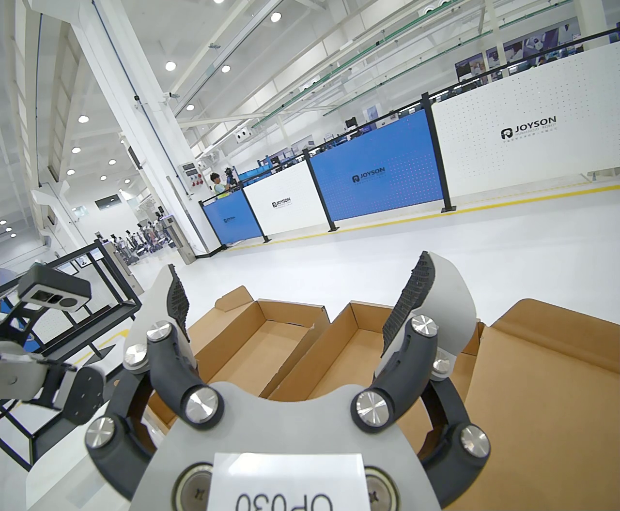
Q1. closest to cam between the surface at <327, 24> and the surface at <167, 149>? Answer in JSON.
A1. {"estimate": "surface at <167, 149>"}

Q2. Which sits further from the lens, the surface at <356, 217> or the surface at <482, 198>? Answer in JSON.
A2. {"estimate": "surface at <356, 217>"}

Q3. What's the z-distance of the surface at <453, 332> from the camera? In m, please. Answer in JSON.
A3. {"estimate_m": 0.08}

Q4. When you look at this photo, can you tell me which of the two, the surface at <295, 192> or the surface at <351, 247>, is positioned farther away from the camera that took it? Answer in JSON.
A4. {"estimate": "surface at <295, 192>"}

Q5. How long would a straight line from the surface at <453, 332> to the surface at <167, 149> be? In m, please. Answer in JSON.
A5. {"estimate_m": 4.32}

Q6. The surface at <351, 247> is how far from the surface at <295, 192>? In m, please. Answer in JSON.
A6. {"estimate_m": 1.19}

